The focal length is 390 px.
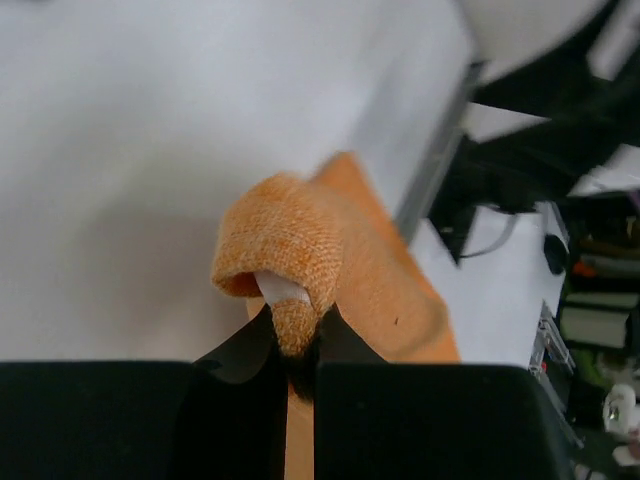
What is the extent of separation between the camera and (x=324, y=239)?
11.8cm

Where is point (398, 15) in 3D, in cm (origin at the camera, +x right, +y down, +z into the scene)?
(10.4, -30.1, 51.4)

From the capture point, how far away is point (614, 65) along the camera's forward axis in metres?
0.303

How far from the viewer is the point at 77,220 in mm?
258

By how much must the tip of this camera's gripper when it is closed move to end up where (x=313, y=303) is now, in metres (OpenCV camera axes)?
(0.004, 0.000, -0.040)

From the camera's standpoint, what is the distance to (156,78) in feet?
0.968

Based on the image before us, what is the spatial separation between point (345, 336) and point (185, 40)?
30.7cm

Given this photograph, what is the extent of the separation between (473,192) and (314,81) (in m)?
0.320

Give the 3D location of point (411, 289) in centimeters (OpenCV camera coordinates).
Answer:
(6.5, 3.2, 27.8)

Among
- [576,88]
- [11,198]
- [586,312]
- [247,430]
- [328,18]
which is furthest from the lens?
[586,312]

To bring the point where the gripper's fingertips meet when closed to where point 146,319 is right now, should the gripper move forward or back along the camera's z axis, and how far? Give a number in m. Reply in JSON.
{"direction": "forward", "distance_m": 0.138}

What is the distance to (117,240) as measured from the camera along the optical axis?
275mm

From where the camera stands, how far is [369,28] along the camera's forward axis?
47.2cm

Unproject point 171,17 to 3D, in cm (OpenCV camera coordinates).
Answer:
(-11.5, -17.6, 30.2)

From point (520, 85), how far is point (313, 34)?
21.0 centimetres

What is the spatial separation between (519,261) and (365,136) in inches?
20.04

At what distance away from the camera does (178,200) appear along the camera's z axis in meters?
0.307

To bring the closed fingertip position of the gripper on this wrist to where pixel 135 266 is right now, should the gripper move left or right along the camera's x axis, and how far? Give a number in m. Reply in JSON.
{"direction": "left", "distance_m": 0.128}

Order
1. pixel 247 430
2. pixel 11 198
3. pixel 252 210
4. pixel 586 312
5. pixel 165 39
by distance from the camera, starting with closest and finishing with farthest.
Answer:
pixel 247 430 < pixel 252 210 < pixel 11 198 < pixel 165 39 < pixel 586 312

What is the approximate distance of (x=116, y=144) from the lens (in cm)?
27.5

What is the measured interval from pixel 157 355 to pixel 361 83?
1.188 ft

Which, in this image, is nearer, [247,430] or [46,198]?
[247,430]

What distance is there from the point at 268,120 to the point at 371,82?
6.80 inches

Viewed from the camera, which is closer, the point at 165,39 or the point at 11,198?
the point at 11,198

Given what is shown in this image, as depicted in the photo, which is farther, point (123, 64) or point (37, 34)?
point (123, 64)

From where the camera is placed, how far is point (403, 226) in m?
0.523

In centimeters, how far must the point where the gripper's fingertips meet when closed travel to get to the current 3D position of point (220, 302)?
19.9
